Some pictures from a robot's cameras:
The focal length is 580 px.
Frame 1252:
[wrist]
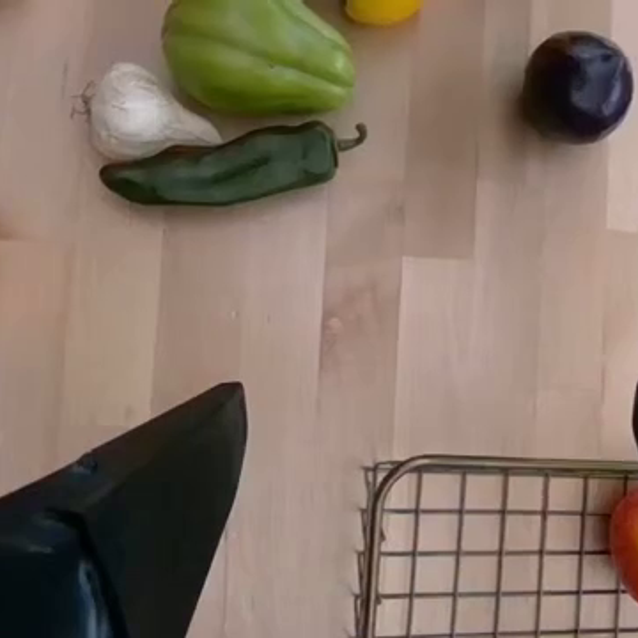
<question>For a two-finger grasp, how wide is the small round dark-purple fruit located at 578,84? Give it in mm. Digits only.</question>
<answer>65</answer>
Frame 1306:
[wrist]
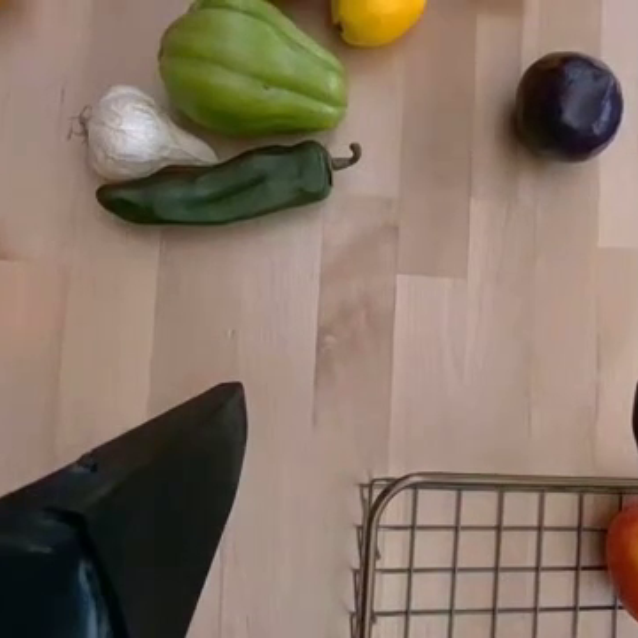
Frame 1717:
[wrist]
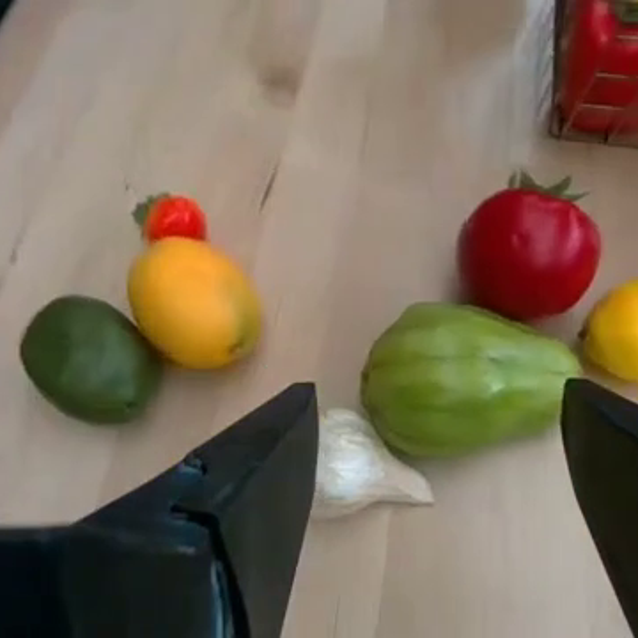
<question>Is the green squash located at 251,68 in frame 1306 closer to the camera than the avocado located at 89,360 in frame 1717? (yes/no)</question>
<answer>no</answer>
